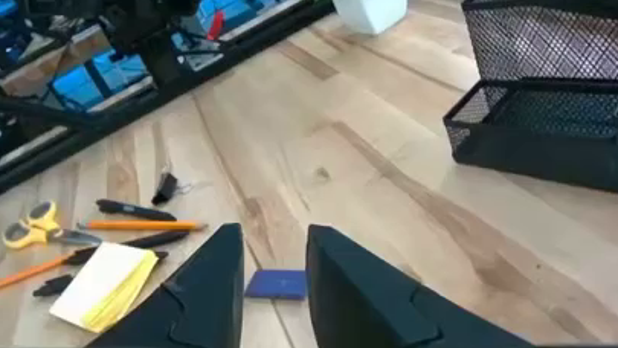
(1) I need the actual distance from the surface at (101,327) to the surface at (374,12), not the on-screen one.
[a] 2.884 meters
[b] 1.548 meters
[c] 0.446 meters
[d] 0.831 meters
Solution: c
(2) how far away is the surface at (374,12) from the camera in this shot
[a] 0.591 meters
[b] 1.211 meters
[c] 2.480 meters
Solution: a
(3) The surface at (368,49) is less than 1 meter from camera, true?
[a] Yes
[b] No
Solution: a
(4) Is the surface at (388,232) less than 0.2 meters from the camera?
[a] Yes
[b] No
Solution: b
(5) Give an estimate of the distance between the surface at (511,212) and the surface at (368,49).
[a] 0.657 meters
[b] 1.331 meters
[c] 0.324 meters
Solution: c
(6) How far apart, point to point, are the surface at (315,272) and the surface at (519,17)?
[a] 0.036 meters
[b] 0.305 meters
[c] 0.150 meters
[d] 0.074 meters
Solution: b
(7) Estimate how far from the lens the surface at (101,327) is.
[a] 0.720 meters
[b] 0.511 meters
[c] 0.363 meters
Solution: c
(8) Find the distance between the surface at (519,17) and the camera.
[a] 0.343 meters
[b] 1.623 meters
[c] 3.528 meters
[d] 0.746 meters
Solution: a
